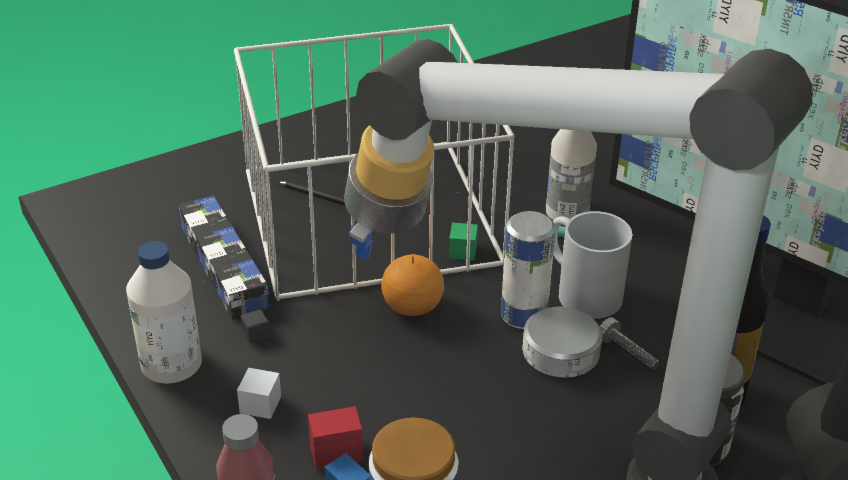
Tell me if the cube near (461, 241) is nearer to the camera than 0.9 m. No.
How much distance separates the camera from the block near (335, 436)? Its depth is about 1.18 m.
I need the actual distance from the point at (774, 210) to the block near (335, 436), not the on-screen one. About 0.54 m.
